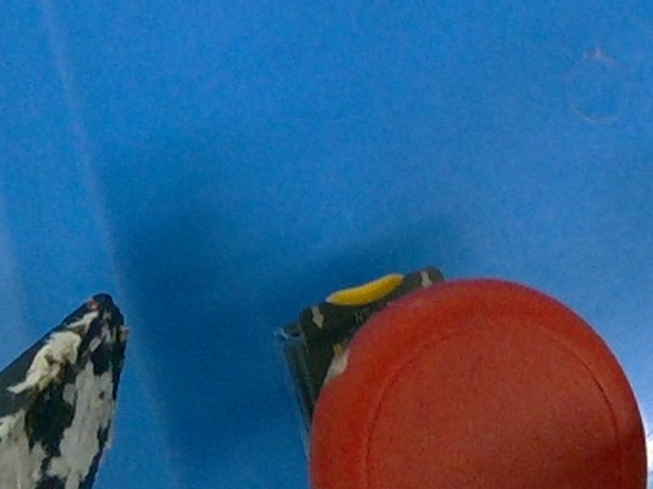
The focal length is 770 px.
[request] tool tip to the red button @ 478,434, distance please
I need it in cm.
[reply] The gap is 1.9 centimetres.
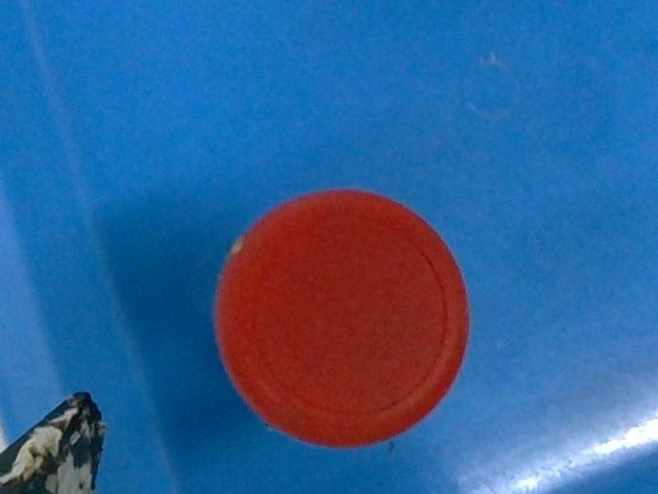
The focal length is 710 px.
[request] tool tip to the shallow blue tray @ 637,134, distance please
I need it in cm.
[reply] The gap is 14.0 centimetres.
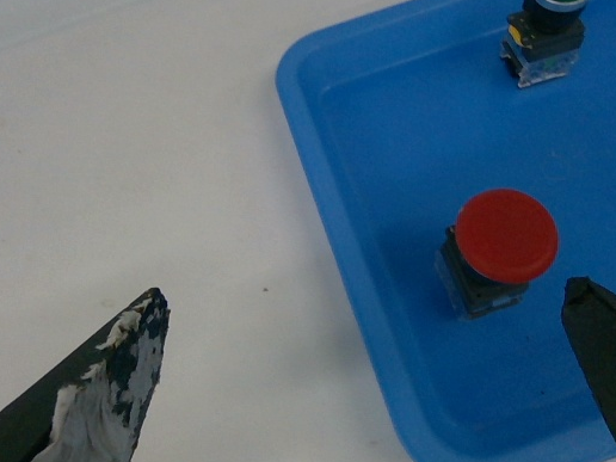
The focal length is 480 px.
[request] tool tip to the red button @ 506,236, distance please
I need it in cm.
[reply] The gap is 10.4 centimetres.
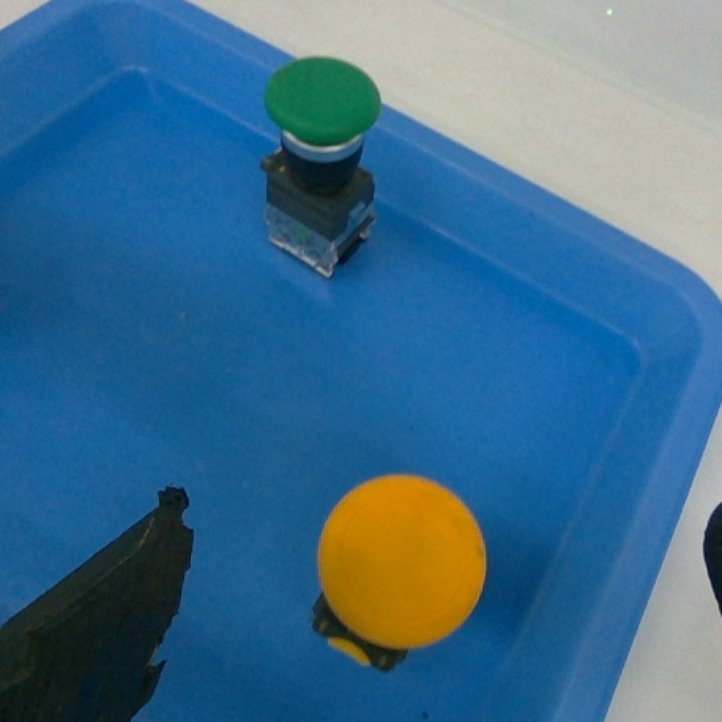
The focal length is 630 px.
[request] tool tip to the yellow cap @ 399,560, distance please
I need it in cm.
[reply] The gap is 4.0 centimetres.
